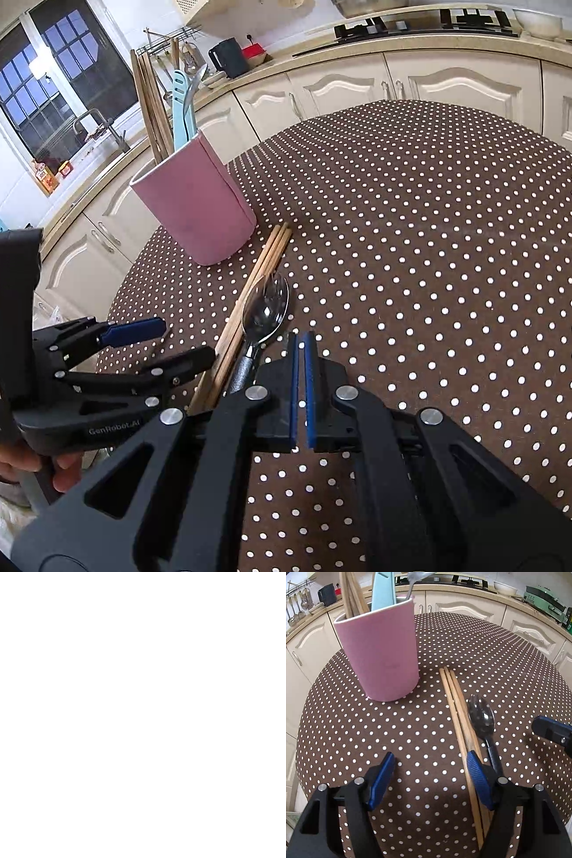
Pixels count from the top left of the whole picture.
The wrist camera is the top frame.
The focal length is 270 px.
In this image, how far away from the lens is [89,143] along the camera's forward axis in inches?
42.96

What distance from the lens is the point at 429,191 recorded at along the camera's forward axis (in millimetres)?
189

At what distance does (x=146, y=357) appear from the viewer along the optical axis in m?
0.215

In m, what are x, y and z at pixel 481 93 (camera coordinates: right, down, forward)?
(0.426, -0.419, 0.360)

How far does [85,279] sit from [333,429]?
1.234 meters

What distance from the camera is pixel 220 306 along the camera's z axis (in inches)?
8.31

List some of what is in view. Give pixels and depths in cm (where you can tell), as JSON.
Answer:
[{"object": "spork", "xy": [265, 308], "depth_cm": 18.8}, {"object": "hob", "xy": [426, 22]}, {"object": "cup", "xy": [197, 197], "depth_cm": 20.4}]

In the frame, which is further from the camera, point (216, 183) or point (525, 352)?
point (216, 183)

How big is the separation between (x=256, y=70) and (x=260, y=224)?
45.91 inches

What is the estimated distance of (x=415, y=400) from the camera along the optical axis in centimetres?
11.3

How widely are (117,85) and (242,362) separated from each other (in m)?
1.836

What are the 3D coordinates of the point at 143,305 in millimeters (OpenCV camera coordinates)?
(-155, 23, 266)

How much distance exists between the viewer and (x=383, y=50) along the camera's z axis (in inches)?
17.41

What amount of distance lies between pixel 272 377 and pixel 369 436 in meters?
0.040

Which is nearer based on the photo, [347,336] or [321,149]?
[347,336]

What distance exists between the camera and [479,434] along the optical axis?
0.087m

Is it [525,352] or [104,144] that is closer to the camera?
[525,352]

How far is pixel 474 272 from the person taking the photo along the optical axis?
0.134 metres
